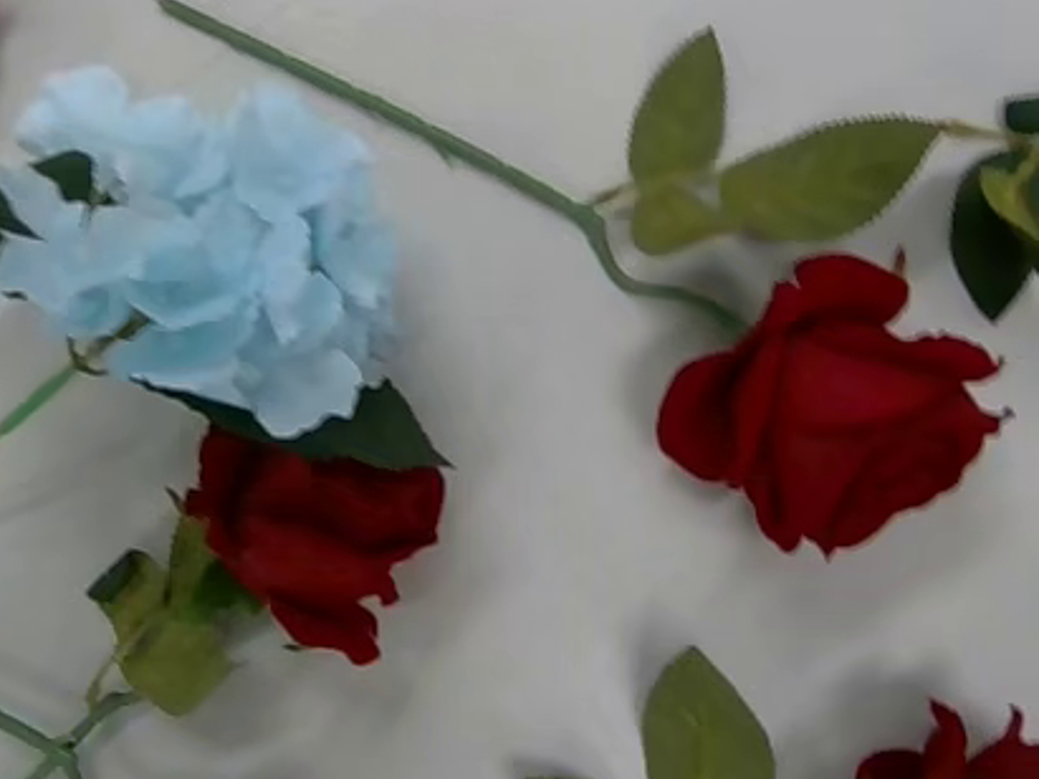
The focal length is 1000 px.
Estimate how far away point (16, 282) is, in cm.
24.0
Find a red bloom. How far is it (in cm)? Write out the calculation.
Pixel: (822, 418)
Endpoints: (749, 335), (932, 497)
Size in the image = √((932 − 749)² + (497 − 335)²) = 244 px
Real size ≈ 7.1 cm
Distance from the camera = focal length × real size / size in the image = 1000 × 7.1 / 244 = 29.1 cm
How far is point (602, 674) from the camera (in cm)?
33.8
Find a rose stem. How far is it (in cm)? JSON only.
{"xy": [595, 228], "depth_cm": 36.2}
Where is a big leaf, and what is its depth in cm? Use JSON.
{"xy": [709, 767], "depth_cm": 31.6}
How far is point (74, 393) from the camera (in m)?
0.388
